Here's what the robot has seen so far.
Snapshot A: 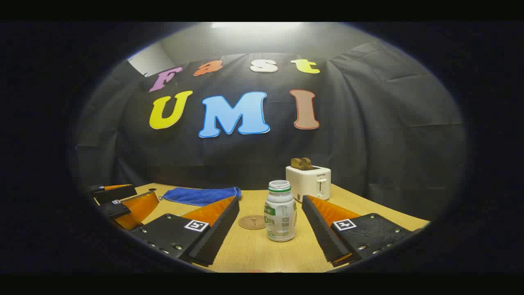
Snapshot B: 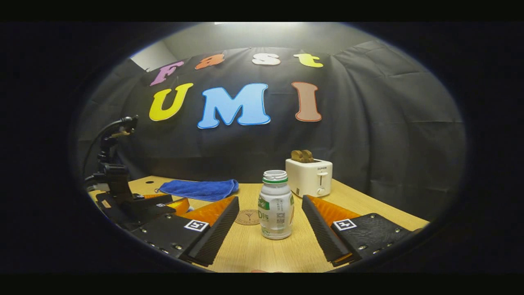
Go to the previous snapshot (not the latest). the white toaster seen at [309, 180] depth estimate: 41 cm
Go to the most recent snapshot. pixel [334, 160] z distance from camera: 59 cm
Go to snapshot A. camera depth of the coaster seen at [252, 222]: 32 cm
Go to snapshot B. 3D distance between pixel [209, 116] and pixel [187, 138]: 18 cm
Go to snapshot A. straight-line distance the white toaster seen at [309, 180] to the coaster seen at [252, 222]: 25 cm
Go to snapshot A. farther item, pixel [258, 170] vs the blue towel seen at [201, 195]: pixel [258, 170]
